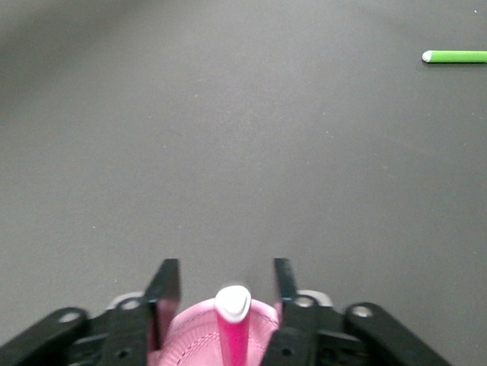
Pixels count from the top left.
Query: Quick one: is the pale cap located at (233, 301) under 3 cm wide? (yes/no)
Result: Yes
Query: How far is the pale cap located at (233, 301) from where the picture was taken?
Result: 6.4 in
